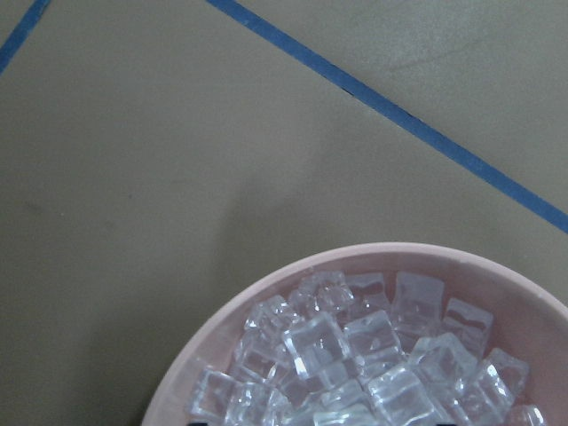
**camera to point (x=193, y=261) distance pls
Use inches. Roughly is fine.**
About 10 in.

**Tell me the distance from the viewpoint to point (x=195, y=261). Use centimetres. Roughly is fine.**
I'd estimate 25 cm.

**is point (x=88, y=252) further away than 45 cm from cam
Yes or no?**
No.

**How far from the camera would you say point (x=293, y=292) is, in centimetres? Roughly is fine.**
Roughly 21 cm.

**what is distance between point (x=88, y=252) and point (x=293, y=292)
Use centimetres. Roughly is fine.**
The distance is about 13 cm.

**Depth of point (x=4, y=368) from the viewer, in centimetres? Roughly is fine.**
Roughly 25 cm from the viewpoint.

